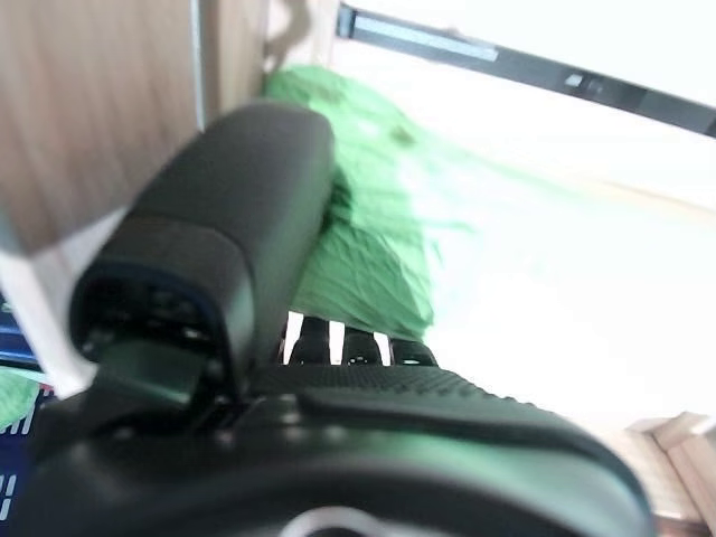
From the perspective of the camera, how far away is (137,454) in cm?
4.6

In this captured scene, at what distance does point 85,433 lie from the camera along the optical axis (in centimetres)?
4.6

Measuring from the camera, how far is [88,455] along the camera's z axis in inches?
1.78

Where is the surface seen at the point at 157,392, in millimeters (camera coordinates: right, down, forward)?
(-24, 18, 48)

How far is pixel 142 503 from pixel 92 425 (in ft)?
0.042

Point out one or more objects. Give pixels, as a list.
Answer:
- green leafy vegetable (369, 235)

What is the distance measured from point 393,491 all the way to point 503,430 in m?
0.020

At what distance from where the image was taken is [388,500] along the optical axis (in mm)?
42

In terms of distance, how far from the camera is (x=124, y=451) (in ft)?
0.152

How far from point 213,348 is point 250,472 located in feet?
0.059

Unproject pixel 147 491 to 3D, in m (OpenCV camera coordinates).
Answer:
(-0.023, 0.028, 0.043)

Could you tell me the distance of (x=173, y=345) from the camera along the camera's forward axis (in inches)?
2.07

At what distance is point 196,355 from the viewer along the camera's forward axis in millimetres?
52

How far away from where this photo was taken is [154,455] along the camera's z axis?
46 mm
